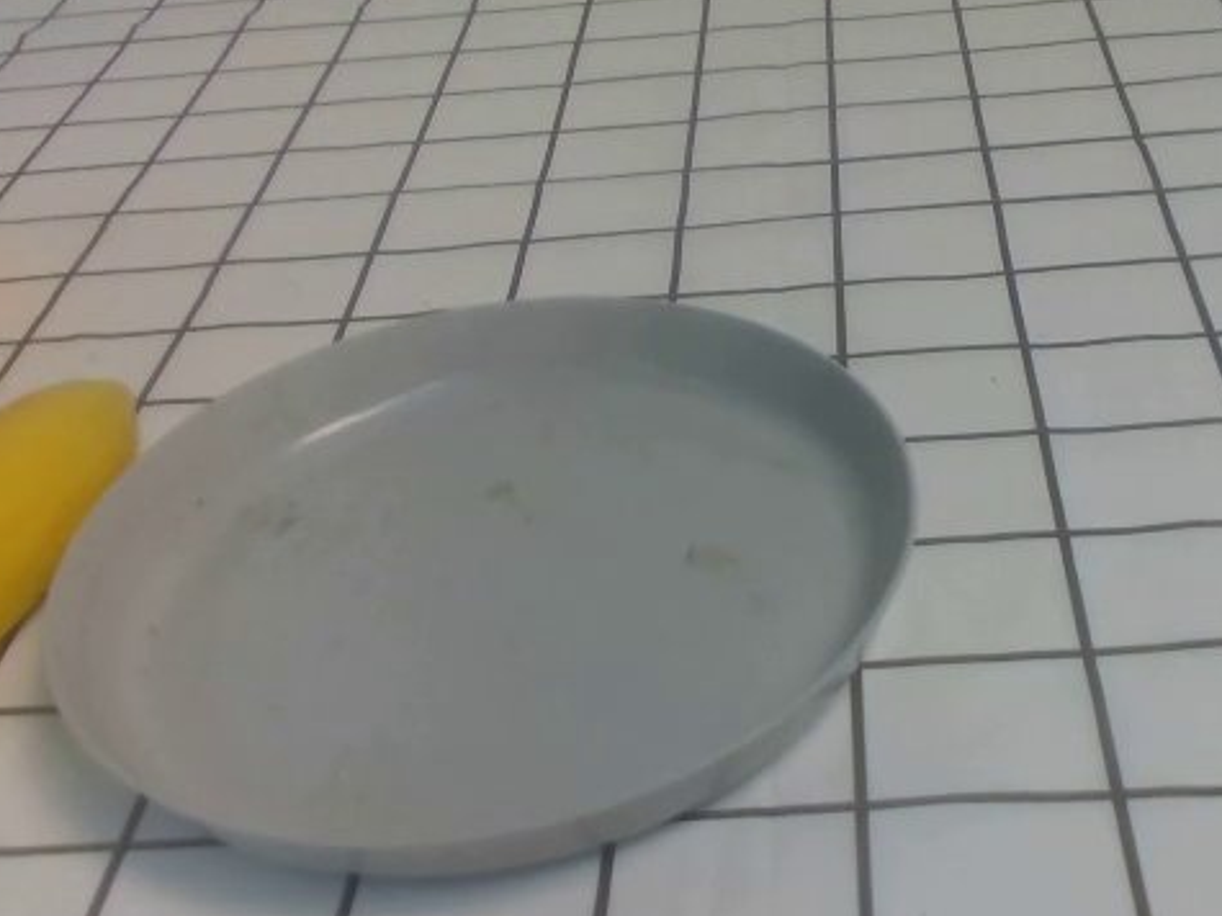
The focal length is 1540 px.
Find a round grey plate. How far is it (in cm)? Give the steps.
Position in the image: (477, 587)
Endpoints: (45, 644), (908, 536)
Size in the image = sqrt((908 - 45)**2 + (644 - 536)**2) = 870 px
Physical size ~ 17.6 cm
Distance from the camera = focal length * physical size / size in the image = 1540 * 17.6 / 870 = 31.2 cm
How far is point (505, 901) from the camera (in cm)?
27.4
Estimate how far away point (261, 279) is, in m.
0.454
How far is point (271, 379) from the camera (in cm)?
37.4
